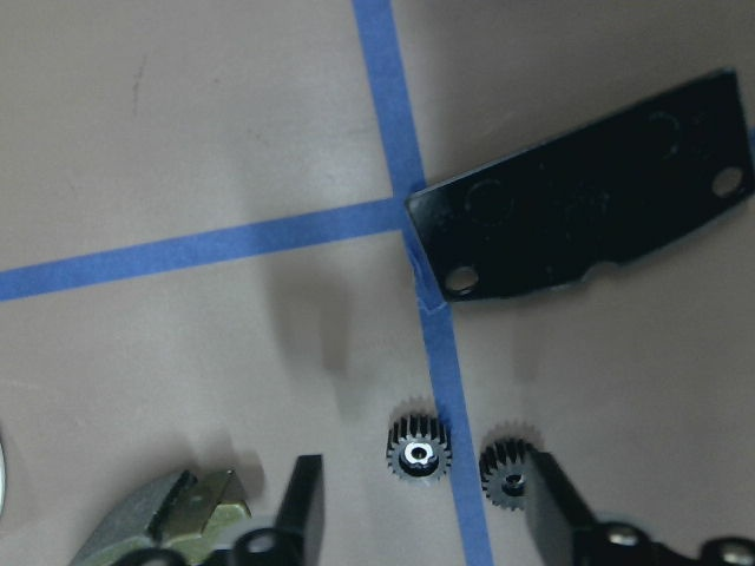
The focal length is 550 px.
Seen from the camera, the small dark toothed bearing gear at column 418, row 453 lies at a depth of 7.3 in.
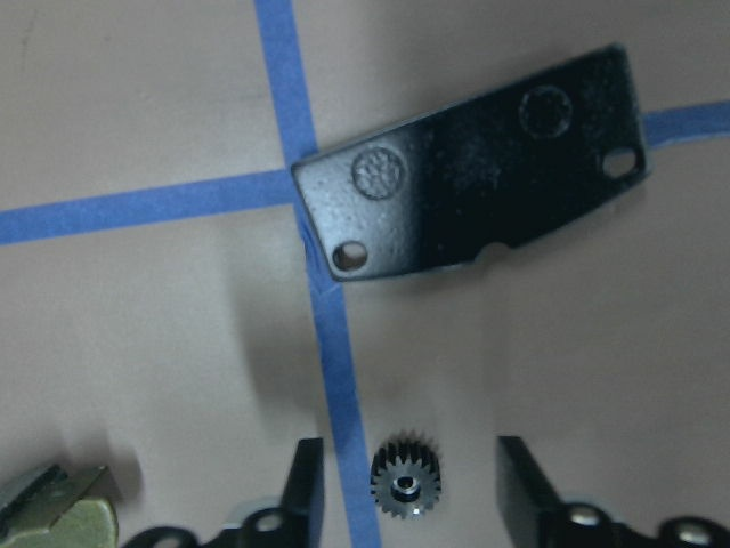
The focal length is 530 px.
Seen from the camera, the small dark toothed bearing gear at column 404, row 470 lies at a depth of 6.3 in.
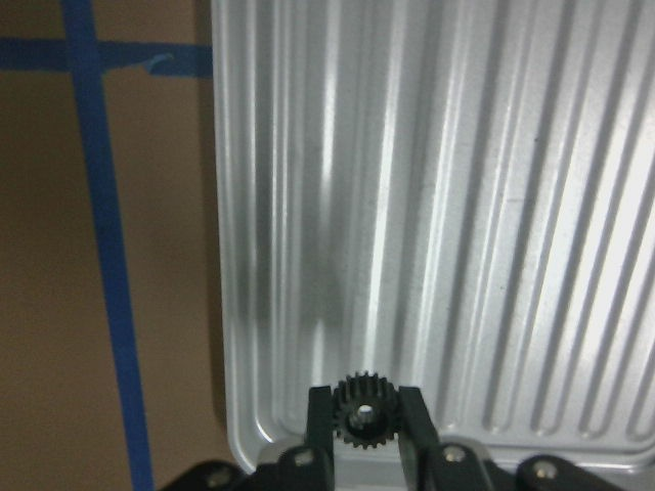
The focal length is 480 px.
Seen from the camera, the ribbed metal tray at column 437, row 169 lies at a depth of 6.5 in.
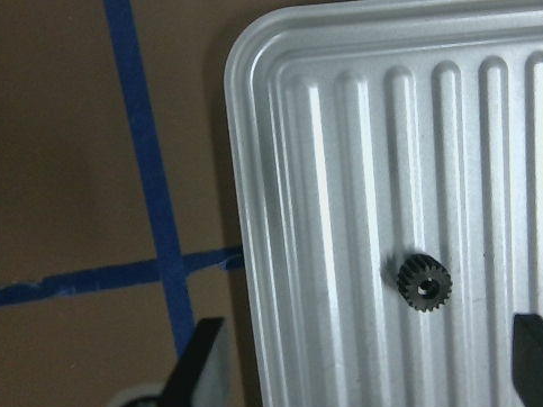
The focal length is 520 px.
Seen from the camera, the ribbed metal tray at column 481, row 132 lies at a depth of 8.8 in.
